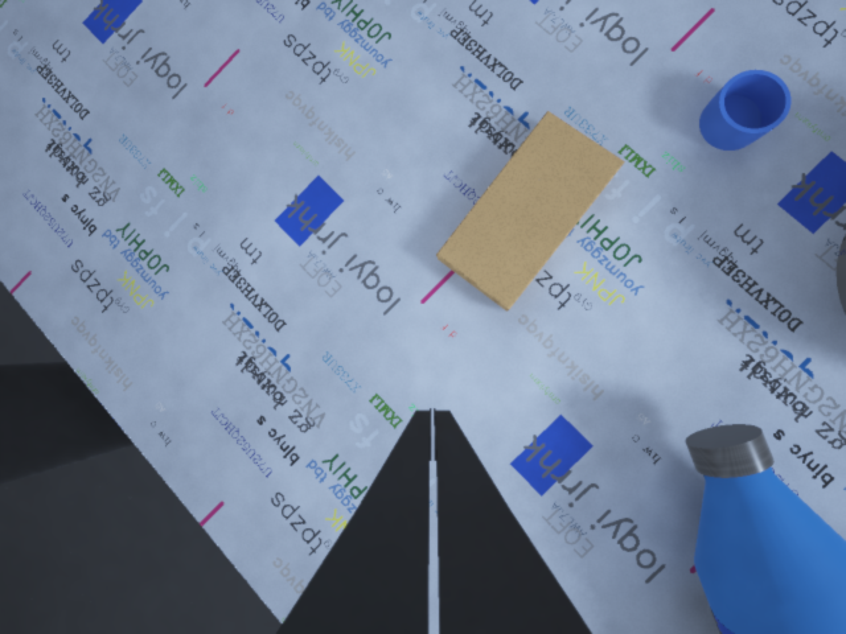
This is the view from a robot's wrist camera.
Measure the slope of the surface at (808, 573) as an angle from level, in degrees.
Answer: Approximately 25°
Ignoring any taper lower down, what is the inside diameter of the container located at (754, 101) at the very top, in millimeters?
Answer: Approximately 28 millimetres
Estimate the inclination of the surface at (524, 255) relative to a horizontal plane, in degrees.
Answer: Approximately 0°
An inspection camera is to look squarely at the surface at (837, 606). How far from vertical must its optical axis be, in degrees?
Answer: Approximately 4°
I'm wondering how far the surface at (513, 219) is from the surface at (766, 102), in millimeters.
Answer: Approximately 143 millimetres
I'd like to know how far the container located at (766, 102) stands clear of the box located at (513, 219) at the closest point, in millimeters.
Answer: Approximately 48 millimetres
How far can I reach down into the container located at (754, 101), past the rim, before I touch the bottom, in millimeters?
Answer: Approximately 17 millimetres
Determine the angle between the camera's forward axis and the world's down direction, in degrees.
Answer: Approximately 8°
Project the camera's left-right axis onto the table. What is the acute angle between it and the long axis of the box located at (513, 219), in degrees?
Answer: Approximately 52°
